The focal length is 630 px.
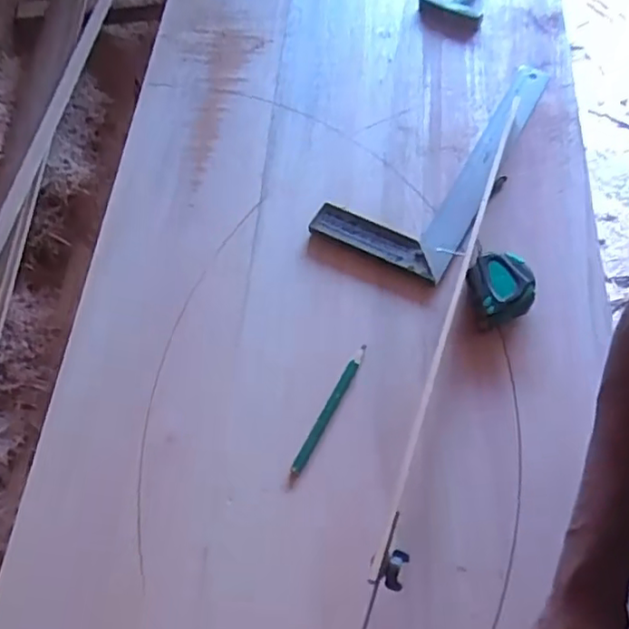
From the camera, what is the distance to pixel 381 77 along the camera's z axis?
822mm

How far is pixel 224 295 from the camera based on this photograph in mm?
676

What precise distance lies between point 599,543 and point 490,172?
442 mm

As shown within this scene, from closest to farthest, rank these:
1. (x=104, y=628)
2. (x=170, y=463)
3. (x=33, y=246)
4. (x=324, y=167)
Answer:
(x=104, y=628), (x=170, y=463), (x=324, y=167), (x=33, y=246)

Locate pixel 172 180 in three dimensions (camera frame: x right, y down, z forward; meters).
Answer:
(-0.171, -0.162, 0.760)

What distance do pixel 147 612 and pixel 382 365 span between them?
12.07 inches

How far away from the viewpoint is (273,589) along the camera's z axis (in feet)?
1.86

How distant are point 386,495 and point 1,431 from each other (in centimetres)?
45.5

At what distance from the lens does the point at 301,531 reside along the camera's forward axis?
58.6 cm

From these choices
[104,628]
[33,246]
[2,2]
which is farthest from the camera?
[2,2]

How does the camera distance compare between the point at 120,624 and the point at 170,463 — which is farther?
the point at 170,463

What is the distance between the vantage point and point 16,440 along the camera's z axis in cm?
74.8

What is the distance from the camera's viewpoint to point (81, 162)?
34.86 inches

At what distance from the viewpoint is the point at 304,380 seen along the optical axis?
0.65 meters

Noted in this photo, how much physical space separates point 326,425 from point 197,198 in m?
0.32

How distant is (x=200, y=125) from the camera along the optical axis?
792 millimetres

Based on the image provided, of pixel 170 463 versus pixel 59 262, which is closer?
pixel 170 463

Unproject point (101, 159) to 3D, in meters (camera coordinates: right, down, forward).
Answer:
(-0.321, -0.235, 0.950)

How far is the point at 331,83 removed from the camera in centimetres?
83.0

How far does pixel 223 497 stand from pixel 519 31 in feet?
2.36

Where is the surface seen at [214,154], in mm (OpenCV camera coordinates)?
(-124, -199, 781)

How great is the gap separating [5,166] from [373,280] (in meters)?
0.47

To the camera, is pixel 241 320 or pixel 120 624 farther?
pixel 241 320
